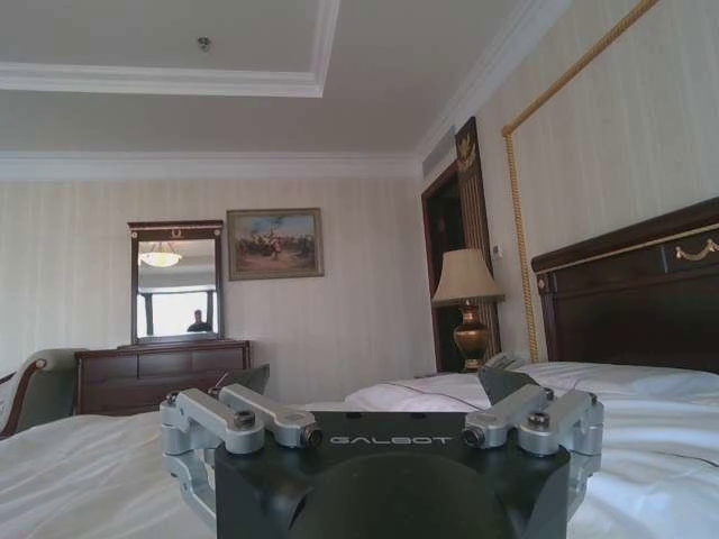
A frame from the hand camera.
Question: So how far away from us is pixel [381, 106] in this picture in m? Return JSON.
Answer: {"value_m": 3.12}

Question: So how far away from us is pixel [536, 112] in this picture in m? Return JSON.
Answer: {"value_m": 2.22}

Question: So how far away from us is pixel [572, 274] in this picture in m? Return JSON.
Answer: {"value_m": 1.93}

